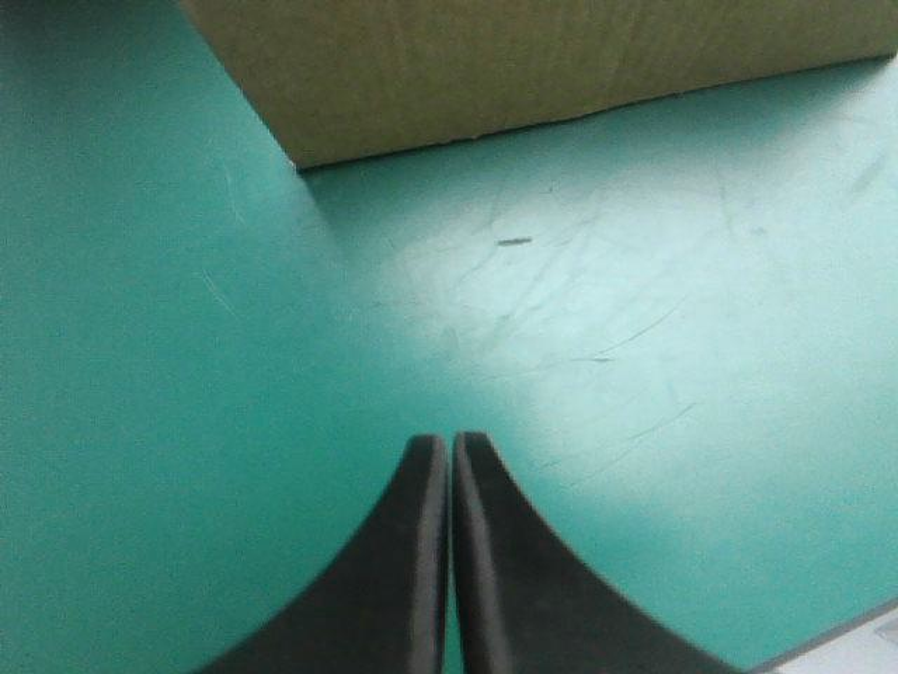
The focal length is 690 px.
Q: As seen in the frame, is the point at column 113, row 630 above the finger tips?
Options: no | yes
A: no
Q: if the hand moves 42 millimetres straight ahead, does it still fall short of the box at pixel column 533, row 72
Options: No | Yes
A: Yes
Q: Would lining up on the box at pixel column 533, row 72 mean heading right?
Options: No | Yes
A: Yes
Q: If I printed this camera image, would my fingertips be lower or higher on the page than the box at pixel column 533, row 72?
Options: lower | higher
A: lower
